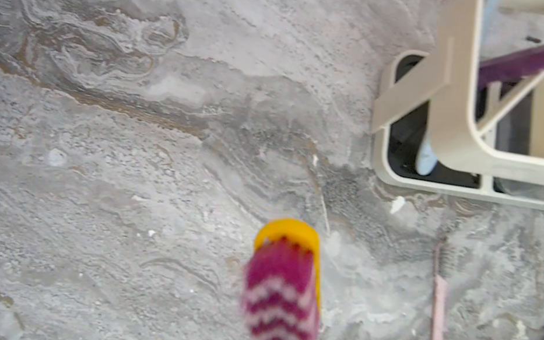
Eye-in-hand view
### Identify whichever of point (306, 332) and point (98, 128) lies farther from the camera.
Point (98, 128).

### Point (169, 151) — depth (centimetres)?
Roughly 24.7 centimetres.

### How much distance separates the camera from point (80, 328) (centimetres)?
Roughly 23.5 centimetres.

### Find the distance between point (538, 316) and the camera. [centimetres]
Roughly 25.3 centimetres.

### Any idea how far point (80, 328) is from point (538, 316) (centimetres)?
Roughly 29.3 centimetres.

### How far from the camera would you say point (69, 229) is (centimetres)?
Roughly 23.9 centimetres.

